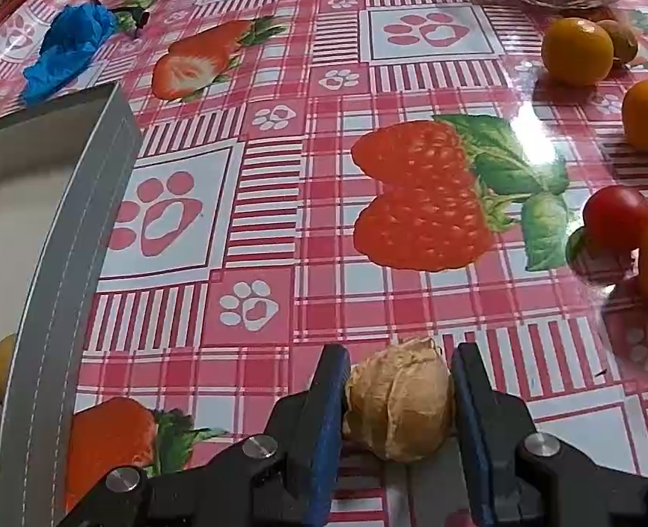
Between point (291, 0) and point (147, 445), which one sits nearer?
point (147, 445)

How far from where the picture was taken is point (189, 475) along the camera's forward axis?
0.078 m

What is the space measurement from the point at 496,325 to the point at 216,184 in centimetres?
11.9

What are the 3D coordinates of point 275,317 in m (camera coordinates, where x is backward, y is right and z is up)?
(-0.144, -0.015, -0.017)

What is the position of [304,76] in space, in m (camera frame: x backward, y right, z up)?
(-0.216, -0.012, 0.092)

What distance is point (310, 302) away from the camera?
145 mm

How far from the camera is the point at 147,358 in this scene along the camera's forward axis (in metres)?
0.143

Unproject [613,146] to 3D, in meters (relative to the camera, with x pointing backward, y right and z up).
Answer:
(-0.161, 0.120, 0.049)

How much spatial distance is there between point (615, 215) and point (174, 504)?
14.3cm

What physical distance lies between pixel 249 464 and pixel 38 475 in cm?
8.5

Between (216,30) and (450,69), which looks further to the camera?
(216,30)

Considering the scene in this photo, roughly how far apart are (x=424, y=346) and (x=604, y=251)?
0.079 m

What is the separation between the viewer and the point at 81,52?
0.272 metres

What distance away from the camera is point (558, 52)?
0.173 meters

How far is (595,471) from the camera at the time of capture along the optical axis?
0.203 ft

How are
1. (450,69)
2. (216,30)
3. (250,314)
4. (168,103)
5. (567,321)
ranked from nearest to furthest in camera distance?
(567,321) < (250,314) < (450,69) < (168,103) < (216,30)

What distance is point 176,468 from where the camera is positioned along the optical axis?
0.121m

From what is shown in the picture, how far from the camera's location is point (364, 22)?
0.797 feet

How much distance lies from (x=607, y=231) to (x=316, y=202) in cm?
10.2

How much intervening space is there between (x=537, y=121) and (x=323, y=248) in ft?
0.353

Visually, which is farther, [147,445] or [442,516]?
[147,445]

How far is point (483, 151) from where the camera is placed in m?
0.168

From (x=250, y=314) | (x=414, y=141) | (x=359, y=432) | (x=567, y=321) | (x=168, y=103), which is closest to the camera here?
(x=359, y=432)
